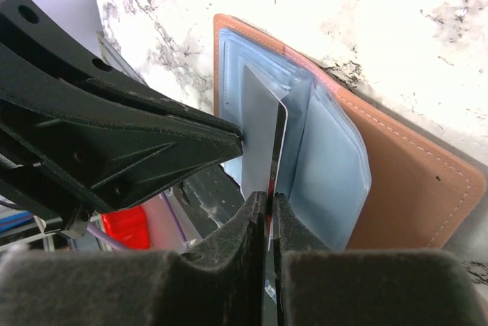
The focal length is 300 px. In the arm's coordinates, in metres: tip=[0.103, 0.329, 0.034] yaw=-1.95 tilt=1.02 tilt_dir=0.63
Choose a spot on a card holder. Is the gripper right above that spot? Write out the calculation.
Card holder: pixel (323, 172)
Going straight down, the gripper lands at: (304, 186)
Gap right in the image ≈ 0.023 m
Gap up in the image ≈ 0.019 m
Image right, in the arm's axes = (cos(yaw), sin(yaw)) = (cos(-1.95), sin(-1.95)) = (-0.370, -0.929)
Image up, in the arm's axes = (-sin(yaw), cos(yaw)) = (0.929, -0.370)
Move = gap right · image right + gap up · image up = 0.023 · (-0.370, -0.929) + 0.019 · (0.929, -0.370) = (0.009, -0.028) m
Goal = tip + move = (0.103, 0.329) + (0.009, -0.028) = (0.112, 0.301) m
Distance to move = √(0.009² + (-0.028)²) = 0.029 m
Lined up (within 0.02 m)? 0.029 ≥ 0.02, so no
